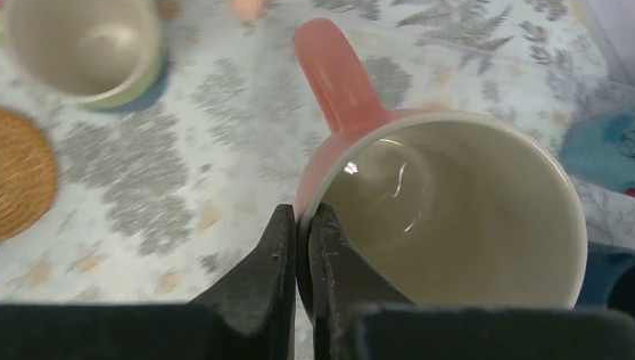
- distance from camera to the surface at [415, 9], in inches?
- Approximately 16.4 inches.
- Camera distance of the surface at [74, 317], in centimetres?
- Roughly 3.4 centimetres.
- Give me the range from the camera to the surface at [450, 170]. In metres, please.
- 0.181 metres.
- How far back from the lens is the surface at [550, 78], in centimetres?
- Maybe 44.8 centimetres.
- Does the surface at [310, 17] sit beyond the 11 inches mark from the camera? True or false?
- True
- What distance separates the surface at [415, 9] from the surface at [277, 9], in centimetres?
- I'd say 12.0 centimetres.
